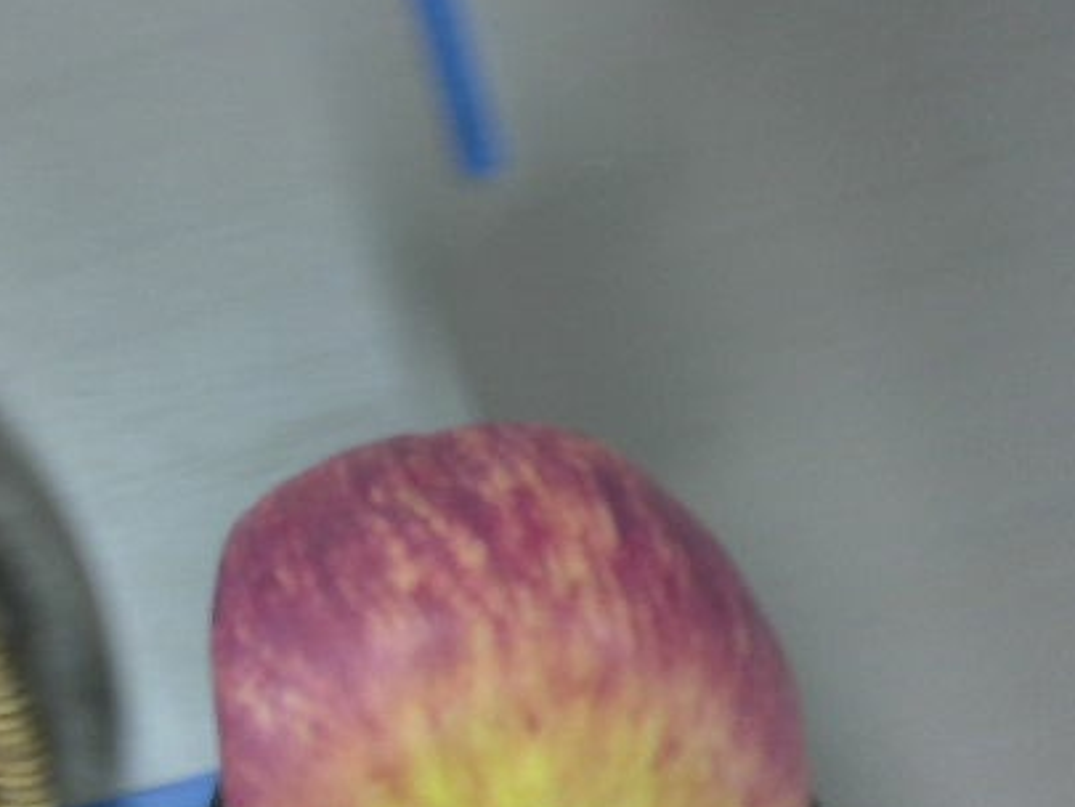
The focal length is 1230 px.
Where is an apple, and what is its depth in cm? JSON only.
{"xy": [516, 765], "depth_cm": 9.7}
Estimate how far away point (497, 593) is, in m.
0.102
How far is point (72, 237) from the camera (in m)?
0.275
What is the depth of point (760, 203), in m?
0.267
